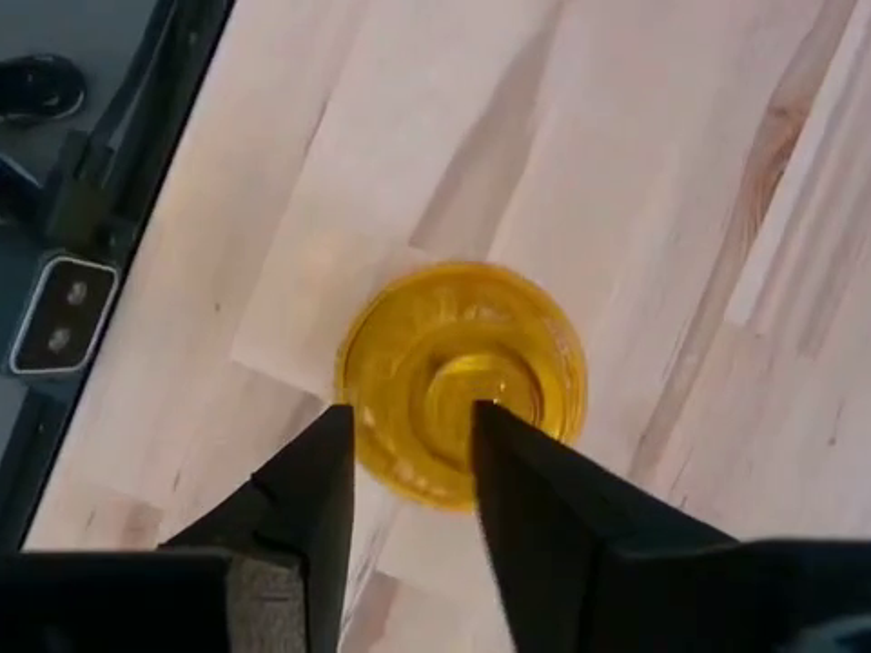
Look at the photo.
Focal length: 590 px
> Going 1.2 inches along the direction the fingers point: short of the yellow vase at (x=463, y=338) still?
No.
